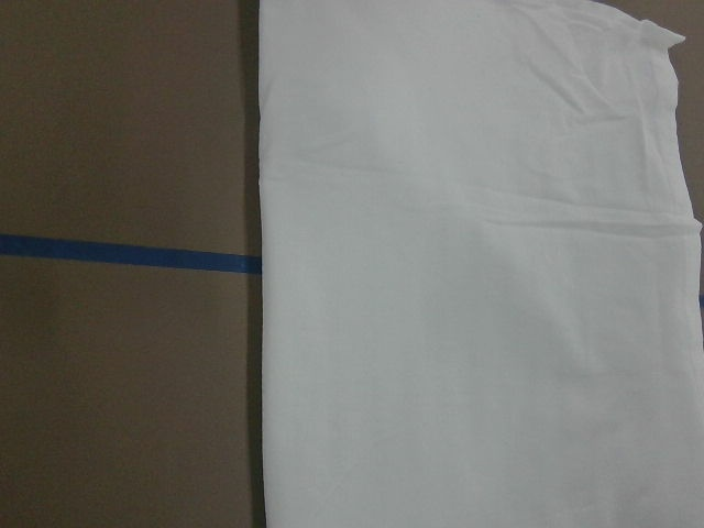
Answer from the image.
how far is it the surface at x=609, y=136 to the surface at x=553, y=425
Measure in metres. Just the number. 0.216
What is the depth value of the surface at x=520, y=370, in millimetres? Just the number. 328
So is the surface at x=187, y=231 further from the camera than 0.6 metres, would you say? No
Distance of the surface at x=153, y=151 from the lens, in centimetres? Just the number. 27.5
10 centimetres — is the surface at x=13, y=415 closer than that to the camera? No
